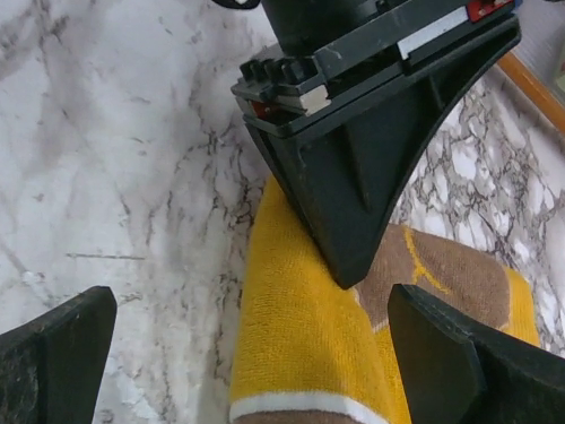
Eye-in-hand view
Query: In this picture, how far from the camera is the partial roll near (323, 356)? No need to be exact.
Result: About 18 centimetres.
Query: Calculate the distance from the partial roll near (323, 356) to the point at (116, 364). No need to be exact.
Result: About 8 centimetres.
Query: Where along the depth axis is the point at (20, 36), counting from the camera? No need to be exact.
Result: About 23 centimetres.
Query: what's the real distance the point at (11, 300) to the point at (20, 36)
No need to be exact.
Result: About 13 centimetres.
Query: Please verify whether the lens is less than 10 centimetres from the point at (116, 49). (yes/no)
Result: No.
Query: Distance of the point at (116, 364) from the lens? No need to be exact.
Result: About 19 centimetres.
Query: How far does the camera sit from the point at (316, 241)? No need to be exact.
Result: About 21 centimetres.
